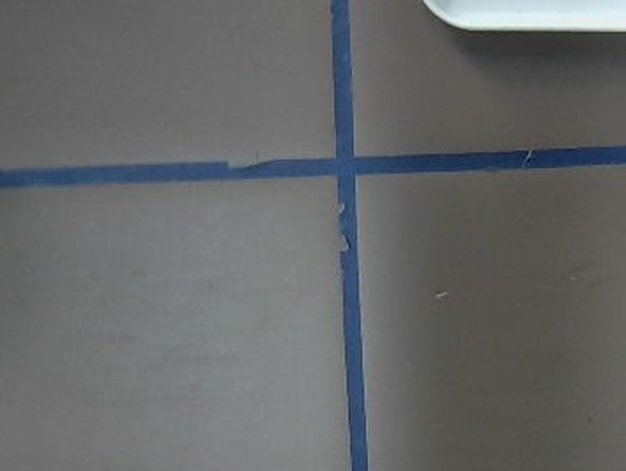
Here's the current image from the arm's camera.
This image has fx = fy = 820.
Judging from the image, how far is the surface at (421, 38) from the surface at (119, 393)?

~26.4 cm

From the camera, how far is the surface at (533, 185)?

~44.5 cm

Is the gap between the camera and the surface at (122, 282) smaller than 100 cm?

Yes

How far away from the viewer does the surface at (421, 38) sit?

~44.1 cm

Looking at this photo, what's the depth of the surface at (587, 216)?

~44.3 cm

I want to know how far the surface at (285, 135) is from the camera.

~45.6 cm

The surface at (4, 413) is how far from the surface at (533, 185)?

~33.1 cm

